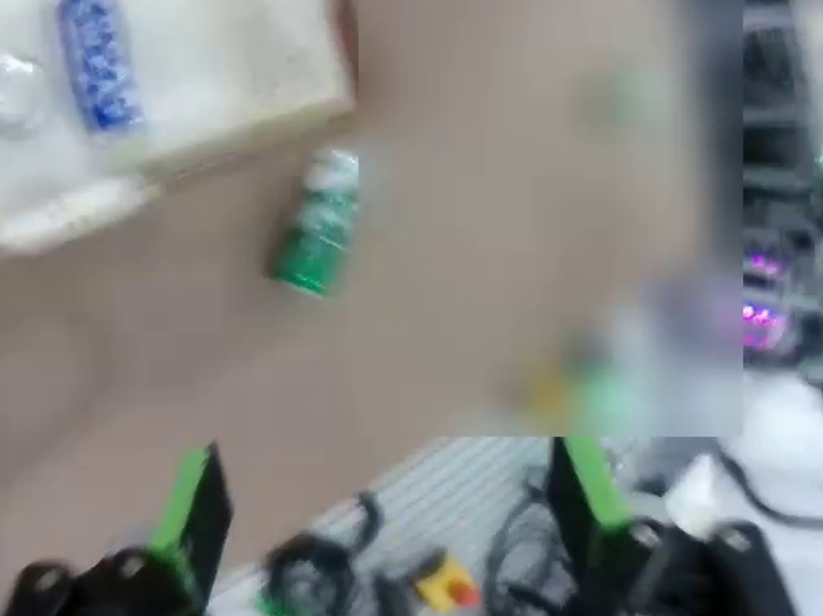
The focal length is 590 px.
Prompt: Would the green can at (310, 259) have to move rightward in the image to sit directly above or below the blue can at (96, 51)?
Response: no

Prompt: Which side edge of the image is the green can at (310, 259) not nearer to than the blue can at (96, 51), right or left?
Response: left

